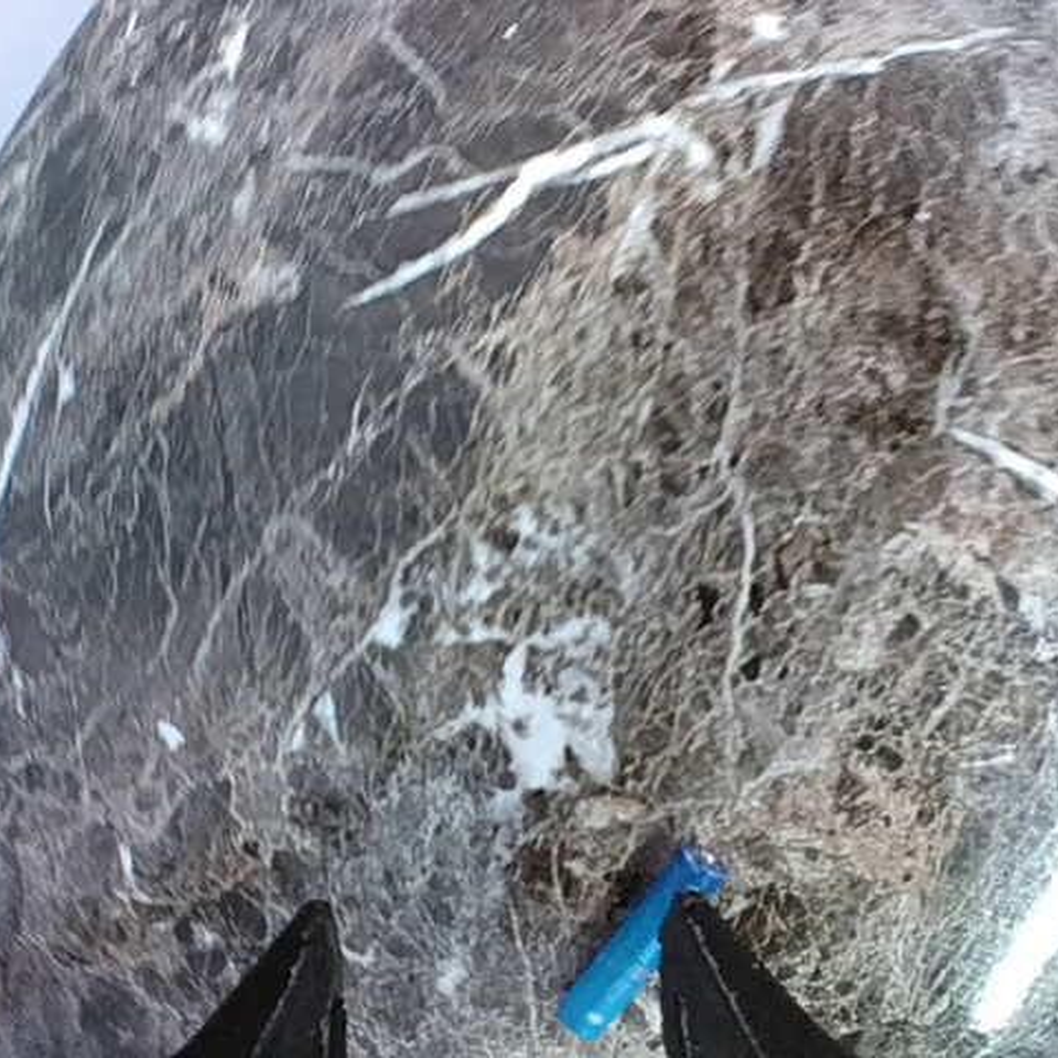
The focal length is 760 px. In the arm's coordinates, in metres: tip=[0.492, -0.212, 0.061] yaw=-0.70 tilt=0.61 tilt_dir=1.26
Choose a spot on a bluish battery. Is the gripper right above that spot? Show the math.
Bluish battery: at (638, 977)
Going straight down, the gripper lands at: (559, 851)
Error right in the picture ≈ 0.016 m
Error up in the picture ≈ -0.023 m
Picture right, in the arm's axes = (cos(yaw), sin(yaw)) = (cos(-0.70), sin(-0.70)) = (0.765, -0.644)
Picture up, in the arm's axes = (-sin(yaw), cos(yaw)) = (0.644, 0.765)
Move = error right * picture right + error up * picture up = 0.016 * (0.765, -0.644) + (-0.023) * (0.644, 0.765) = (-0.003, -0.028) m
Target = tip + move = (0.492, -0.212) + (-0.003, -0.028) = (0.489, -0.240) m
Length of the move = sqrt((-0.003)^2 + (-0.028)^2) = 0.028 m
Lined up (within 0.02 m)? 0.028 >= 0.02, so no
